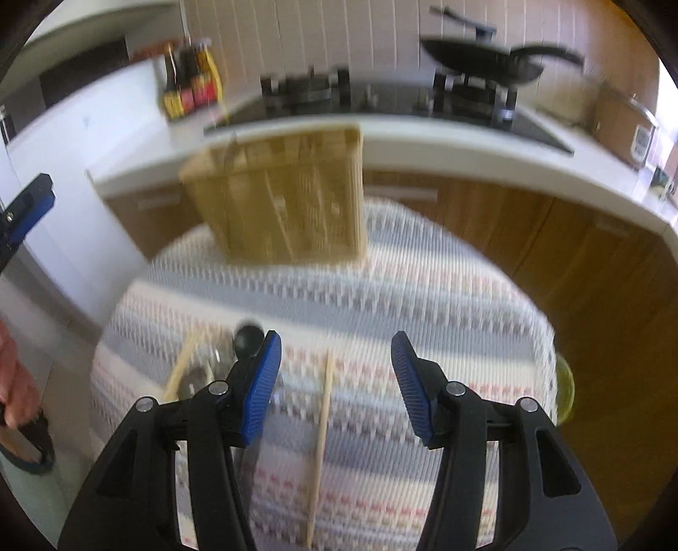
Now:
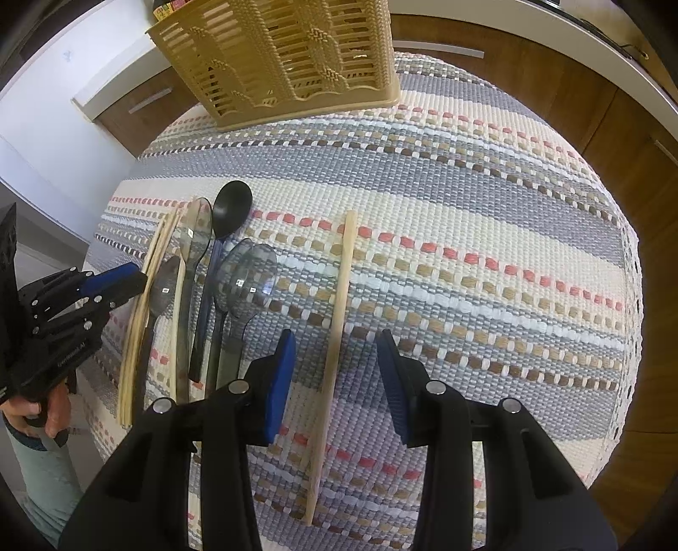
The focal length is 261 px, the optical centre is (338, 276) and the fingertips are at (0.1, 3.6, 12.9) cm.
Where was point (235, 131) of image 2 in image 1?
[242, 266]
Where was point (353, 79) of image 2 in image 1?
[333, 243]
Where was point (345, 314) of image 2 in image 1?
[328, 415]
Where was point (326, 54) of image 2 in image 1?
[316, 226]
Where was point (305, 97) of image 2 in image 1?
[297, 253]
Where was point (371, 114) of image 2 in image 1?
[345, 268]
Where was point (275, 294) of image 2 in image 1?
[282, 400]
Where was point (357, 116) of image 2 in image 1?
[335, 270]
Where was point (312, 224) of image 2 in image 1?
[305, 356]
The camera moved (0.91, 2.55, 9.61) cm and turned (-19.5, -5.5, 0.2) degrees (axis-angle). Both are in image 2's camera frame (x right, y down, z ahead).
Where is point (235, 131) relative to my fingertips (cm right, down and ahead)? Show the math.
In image 1: (242, 266)
Lens distortion: too large to triangulate
Depth: about 21.9 cm
Right of the camera: about -10.4 cm
Down from the camera: about -14.6 cm
From the fingertips = (right, down, depth) - fingertips = (-10.4, -14.6, 21.9) - (0.1, 3.6, 12.9) = (-10.5, -18.2, 9.0) cm
Would closing now pinch that exact spot? no
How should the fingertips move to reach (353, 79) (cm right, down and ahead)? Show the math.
In image 1: (333, 243)
Lens distortion: too large to triangulate
Depth: about 16.4 cm
Right of the camera: about 1.2 cm
Down from the camera: about -15.7 cm
From the fingertips = (right, down, depth) - fingertips = (1.2, -15.7, 16.4) - (0.1, 3.6, 12.9) = (1.1, -19.3, 3.5) cm
Would closing now pinch that exact spot? no
